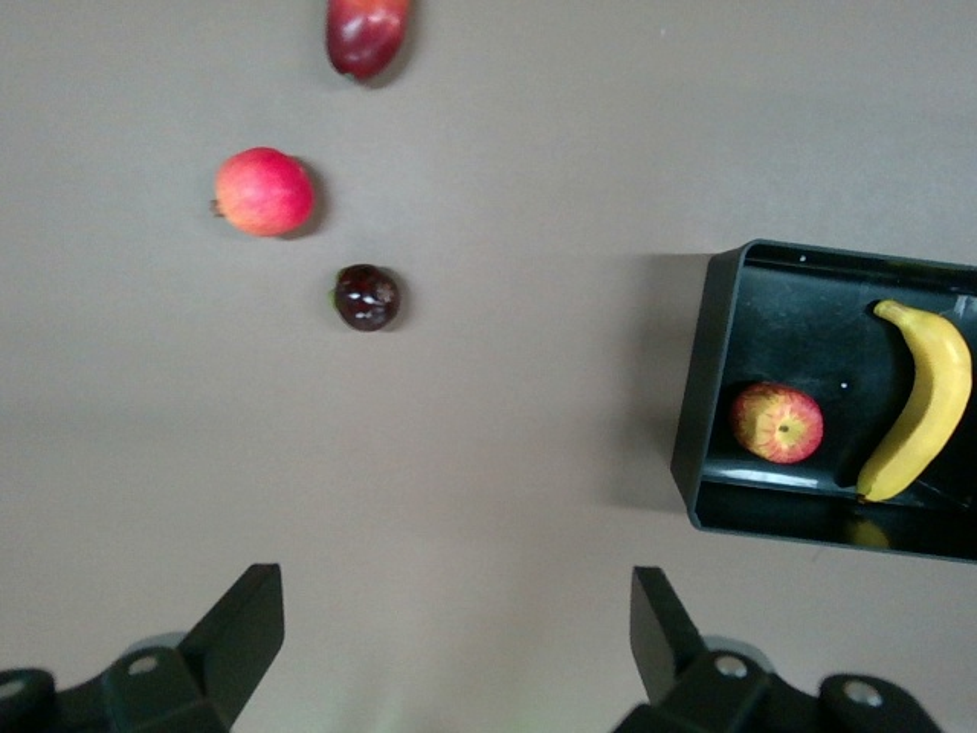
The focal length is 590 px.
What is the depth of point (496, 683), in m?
0.648
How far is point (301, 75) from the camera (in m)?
0.534
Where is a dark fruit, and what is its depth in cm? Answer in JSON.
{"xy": [367, 295], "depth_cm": 51.7}
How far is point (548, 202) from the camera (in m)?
0.547
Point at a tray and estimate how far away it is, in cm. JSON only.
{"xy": [696, 382], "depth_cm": 53.9}
